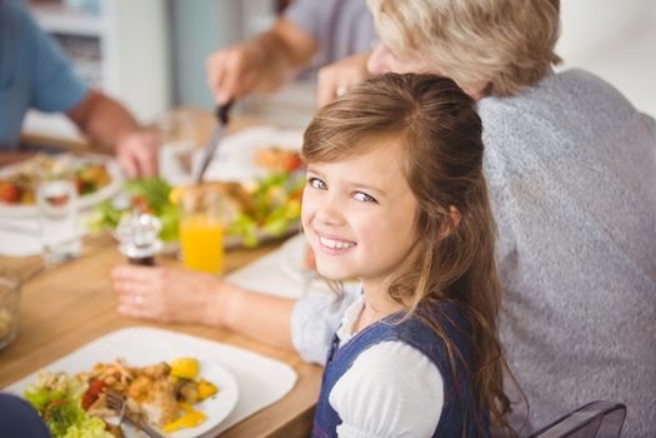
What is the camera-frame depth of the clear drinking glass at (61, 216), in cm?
187.7
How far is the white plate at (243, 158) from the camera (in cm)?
254.5
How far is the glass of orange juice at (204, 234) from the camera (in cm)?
176.3
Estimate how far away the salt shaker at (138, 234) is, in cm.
166.0
